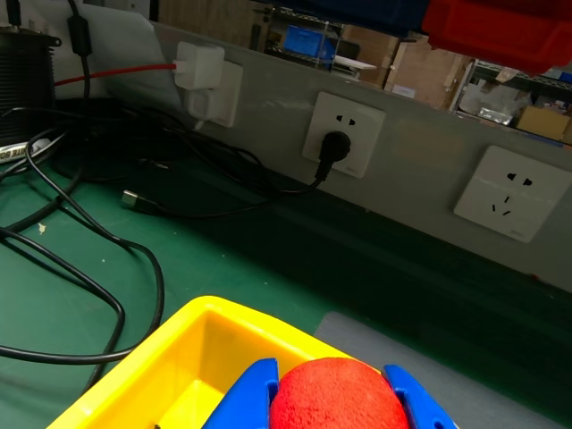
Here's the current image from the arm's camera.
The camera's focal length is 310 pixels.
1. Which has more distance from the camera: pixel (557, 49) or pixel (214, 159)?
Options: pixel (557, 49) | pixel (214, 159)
pixel (214, 159)
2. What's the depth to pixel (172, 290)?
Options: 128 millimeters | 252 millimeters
252 millimeters
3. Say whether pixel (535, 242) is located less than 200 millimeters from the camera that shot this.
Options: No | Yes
No
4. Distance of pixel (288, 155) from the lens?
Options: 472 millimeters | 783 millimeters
472 millimeters
